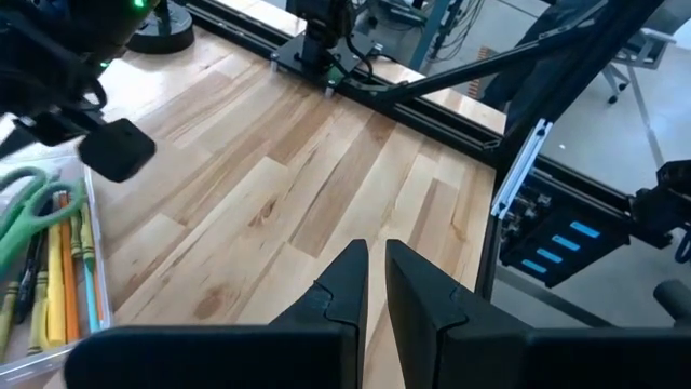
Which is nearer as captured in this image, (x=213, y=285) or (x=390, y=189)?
(x=213, y=285)

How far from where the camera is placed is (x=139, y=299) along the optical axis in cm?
32.2

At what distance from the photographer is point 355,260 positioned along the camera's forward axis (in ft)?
0.290

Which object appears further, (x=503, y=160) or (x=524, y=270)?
(x=524, y=270)

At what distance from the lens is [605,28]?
0.403 metres

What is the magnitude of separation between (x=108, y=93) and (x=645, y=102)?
4.641m

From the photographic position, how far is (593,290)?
5.805 ft

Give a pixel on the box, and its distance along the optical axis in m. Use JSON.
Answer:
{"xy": [49, 259], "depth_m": 0.322}

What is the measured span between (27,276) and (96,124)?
15.9cm

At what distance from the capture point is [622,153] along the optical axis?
2.765 m

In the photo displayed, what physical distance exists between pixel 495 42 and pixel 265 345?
11.409 ft

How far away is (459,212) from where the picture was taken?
1.643ft

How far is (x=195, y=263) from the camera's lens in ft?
1.173

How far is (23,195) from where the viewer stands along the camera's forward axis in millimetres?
349

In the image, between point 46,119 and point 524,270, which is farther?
point 524,270

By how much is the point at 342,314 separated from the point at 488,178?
55.5 cm

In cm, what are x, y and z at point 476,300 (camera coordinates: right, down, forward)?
(2.5, 2.0, 6.8)

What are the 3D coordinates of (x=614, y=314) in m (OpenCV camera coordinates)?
(1.312, 0.578, 1.701)
